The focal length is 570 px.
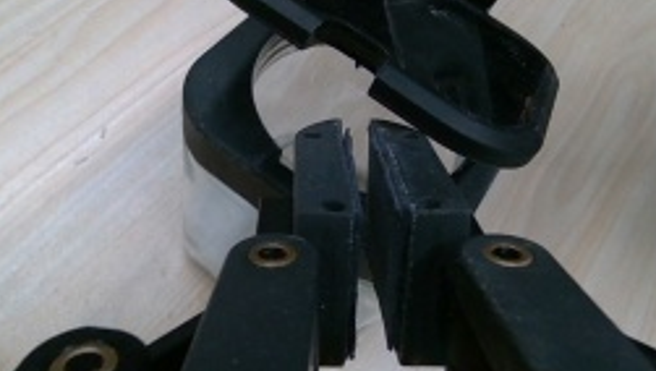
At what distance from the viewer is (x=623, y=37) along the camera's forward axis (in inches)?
12.48

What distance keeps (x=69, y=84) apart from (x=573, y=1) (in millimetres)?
271

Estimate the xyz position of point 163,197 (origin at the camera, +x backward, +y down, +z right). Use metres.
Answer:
(-0.205, 0.004, -0.060)

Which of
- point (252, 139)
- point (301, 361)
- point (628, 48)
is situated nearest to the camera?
point (301, 361)

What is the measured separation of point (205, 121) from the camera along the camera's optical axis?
11.5 centimetres

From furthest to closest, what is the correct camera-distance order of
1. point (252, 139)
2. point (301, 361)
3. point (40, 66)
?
1. point (40, 66)
2. point (252, 139)
3. point (301, 361)

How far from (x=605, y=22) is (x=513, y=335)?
0.313 m

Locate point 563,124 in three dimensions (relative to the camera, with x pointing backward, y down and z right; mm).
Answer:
(-272, -30, 112)

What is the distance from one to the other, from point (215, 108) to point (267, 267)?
0.055 metres

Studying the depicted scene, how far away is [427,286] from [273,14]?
7.3 centimetres

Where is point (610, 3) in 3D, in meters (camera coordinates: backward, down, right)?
(-0.330, -0.106, 0.165)

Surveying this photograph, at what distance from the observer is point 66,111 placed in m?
0.213

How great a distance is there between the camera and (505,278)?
69 millimetres

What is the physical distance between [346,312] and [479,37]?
9.5cm

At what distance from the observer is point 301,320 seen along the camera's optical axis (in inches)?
2.47

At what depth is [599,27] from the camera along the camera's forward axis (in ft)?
1.038

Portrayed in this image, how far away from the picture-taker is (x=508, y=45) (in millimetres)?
152

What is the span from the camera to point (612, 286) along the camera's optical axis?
23.3 centimetres

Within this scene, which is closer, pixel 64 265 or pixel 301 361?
pixel 301 361

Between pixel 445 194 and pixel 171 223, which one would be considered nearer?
pixel 445 194

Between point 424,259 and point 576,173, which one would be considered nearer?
point 424,259

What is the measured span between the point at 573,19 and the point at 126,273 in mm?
269

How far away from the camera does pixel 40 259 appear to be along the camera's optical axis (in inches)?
7.27
